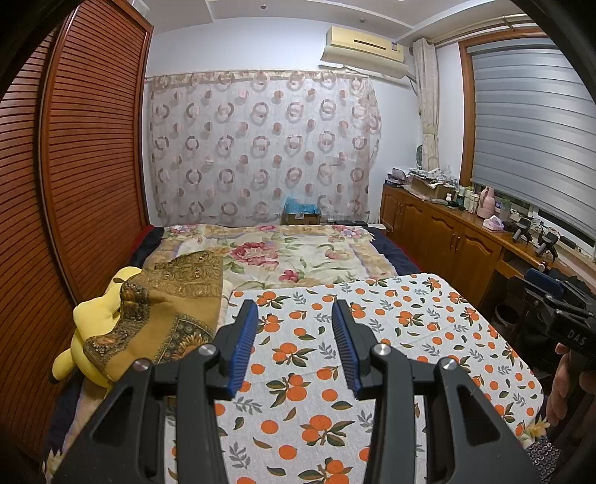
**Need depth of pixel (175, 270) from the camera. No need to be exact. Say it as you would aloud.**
sixteen inches

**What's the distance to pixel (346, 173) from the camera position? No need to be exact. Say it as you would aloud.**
eighty-five inches

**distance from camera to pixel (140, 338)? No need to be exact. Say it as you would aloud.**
ten inches

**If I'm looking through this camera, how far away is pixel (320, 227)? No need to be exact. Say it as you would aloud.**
sixty-two inches

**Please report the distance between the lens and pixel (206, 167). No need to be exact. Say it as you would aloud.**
seventy-six inches

